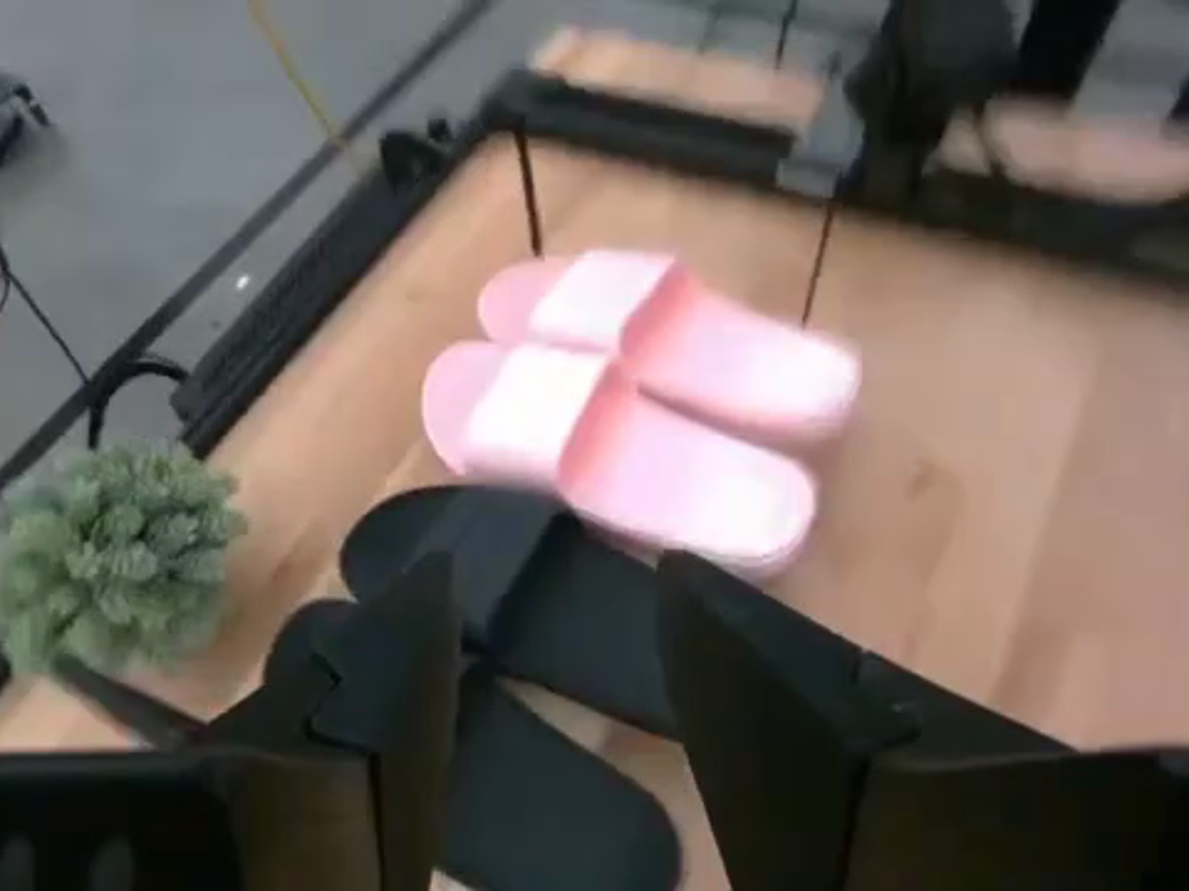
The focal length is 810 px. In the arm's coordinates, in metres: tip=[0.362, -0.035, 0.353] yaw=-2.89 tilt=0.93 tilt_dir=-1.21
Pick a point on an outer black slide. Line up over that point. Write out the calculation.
Outer black slide: pixel (553, 590)
Spot straight below the gripper: (611, 854)
Gap right in the image ≈ -0.019 m
Gap up in the image ≈ 0.124 m
Image right, in the arm's axes = (cos(yaw), sin(yaw)) = (cos(-2.89), sin(-2.89)) = (-0.969, -0.249)
Image up, in the arm's axes = (-sin(yaw), cos(yaw)) = (0.249, -0.969)
Move = gap right × image right + gap up × image up = -0.019 × (-0.969, -0.249) + 0.124 × (0.249, -0.969) = (0.049, -0.115) m
Target = tip + move = (0.362, -0.035) + (0.049, -0.115) = (0.411, -0.150) m
Length of the move = √(0.049² + (-0.115)²) = 0.125 m
Lined up before the move (within 0.02 m)? 0.125 ≥ 0.02, so no
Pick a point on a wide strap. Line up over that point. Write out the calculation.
Wide strap: pixel (610, 280)
Spot straight below the gripper: (611, 854)
Gap right in the image ≈ 0.025 m
Gap up in the image ≈ 0.306 m
Image right, in the arm's axes = (cos(yaw), sin(yaw)) = (cos(-2.89), sin(-2.89)) = (-0.969, -0.249)
Image up, in the arm's axes = (-sin(yaw), cos(yaw)) = (0.249, -0.969)
Move = gap right × image right + gap up × image up = 0.025 × (-0.969, -0.249) + 0.306 × (0.249, -0.969) = (0.052, -0.303) m
Target = tip + move = (0.362, -0.035) + (0.052, -0.303) = (0.414, -0.338) m
Length of the move = √(0.052² + (-0.303)²) = 0.307 m
Lined up before the move (within 0.02 m)? 0.307 ≥ 0.02, so no
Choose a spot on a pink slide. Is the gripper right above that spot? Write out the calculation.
Pink slide: pixel (543, 421)
Spot straight below the gripper: (611, 854)
Gap right in the image ≈ -0.019 m
Gap up in the image ≈ 0.211 m
Image right, in the arm's axes = (cos(yaw), sin(yaw)) = (cos(-2.89), sin(-2.89)) = (-0.969, -0.249)
Image up, in the arm's axes = (-sin(yaw), cos(yaw)) = (0.249, -0.969)
Move = gap right × image right + gap up × image up = -0.019 × (-0.969, -0.249) + 0.211 × (0.249, -0.969) = (0.071, -0.200) m
Target = tip + move = (0.362, -0.035) + (0.071, -0.200) = (0.433, -0.235) m
Length of the move = √(0.071² + (-0.200)²) = 0.212 m
Lined up (within 0.02 m)? 0.212 ≥ 0.02, so no
